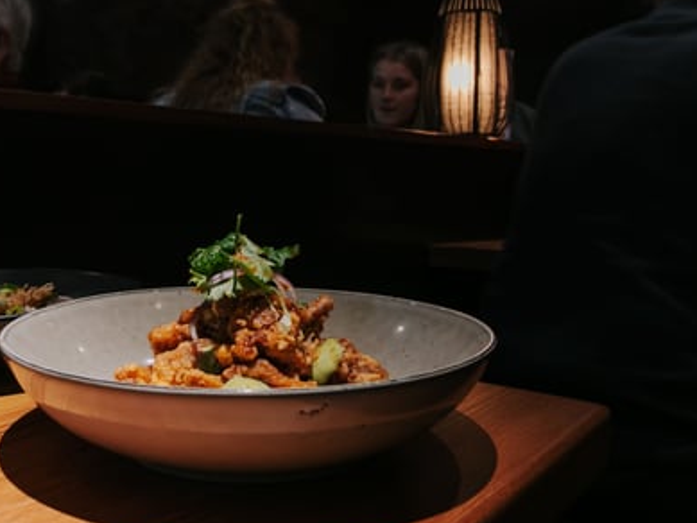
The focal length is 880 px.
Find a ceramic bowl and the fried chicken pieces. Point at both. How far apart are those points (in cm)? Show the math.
Ceramic bowl: at (232, 416), depth ≈ 35.1 cm
Fried chicken pieces: at (248, 346), depth ≈ 46.9 cm
Offset across the image ≈ 0.5 cm
Depth offset = 46.9 - 35.1 = 11.8 cm
Total distance = √(offset across the image² + depth offset²) = √(0.5² + 11.8²) = 11.8 cm
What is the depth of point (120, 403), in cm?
35.7
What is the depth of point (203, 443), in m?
0.360
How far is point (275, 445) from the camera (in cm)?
36.0
